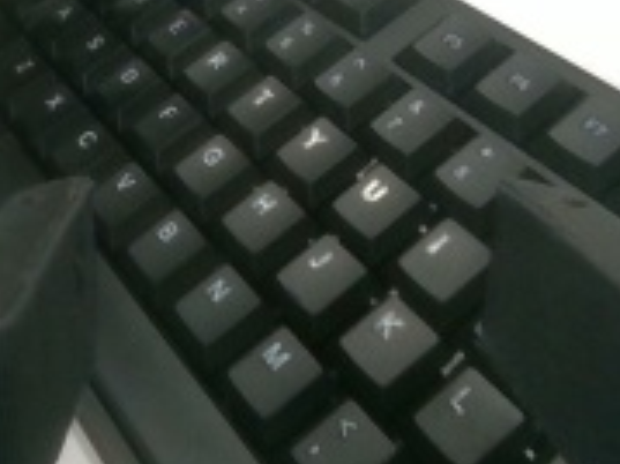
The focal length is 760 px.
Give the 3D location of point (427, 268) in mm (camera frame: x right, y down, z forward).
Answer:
(22, 7, 146)

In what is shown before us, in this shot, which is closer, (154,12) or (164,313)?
(164,313)

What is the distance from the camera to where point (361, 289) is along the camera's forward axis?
14.8 cm

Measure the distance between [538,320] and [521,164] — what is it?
0.225 ft

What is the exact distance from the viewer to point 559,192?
0.096 metres

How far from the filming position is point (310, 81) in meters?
0.180

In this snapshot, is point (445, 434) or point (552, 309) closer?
point (552, 309)

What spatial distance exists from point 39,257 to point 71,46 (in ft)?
0.455

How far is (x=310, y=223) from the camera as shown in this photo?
6.23 inches

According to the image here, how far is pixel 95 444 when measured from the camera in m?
0.146

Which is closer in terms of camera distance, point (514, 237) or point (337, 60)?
point (514, 237)

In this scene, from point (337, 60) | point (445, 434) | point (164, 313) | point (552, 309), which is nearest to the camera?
point (552, 309)

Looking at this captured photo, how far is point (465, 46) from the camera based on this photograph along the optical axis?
6.77 inches

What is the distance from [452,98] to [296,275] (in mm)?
55

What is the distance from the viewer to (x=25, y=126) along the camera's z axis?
0.614ft

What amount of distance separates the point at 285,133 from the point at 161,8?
0.058 metres

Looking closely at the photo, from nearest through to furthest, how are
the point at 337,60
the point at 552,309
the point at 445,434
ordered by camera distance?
the point at 552,309 < the point at 445,434 < the point at 337,60

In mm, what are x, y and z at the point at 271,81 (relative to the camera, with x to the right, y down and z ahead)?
(-9, -36, 177)

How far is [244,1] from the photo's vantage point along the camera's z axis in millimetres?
193

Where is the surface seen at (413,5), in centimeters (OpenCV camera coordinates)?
(2.5, -5.6, 18.7)

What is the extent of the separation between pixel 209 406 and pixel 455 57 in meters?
0.093

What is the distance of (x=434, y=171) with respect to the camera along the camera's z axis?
0.162 metres
